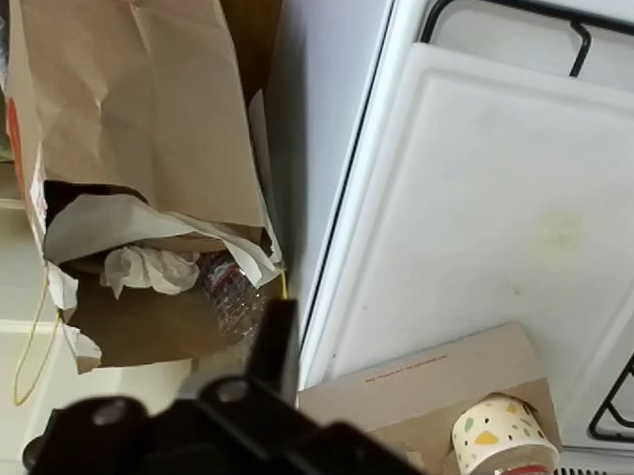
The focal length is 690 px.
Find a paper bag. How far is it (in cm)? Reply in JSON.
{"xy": [127, 108], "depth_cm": 65.3}
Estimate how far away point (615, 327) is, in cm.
66.1
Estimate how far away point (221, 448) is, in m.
0.109
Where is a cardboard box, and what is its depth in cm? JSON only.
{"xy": [403, 399], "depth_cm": 59.7}
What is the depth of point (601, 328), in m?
0.658
